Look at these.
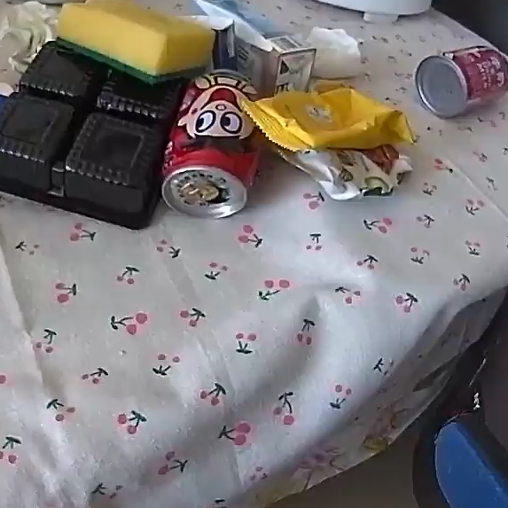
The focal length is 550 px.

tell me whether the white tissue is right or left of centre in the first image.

Left.

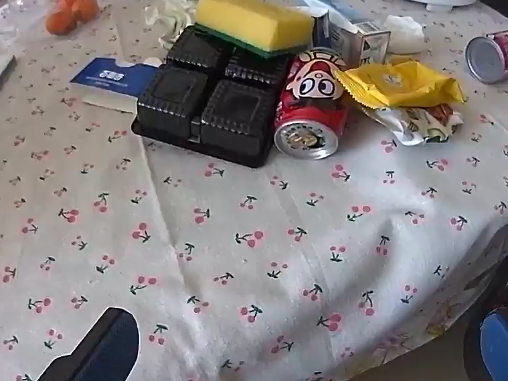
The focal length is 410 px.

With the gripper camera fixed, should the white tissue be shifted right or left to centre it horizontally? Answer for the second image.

Right.

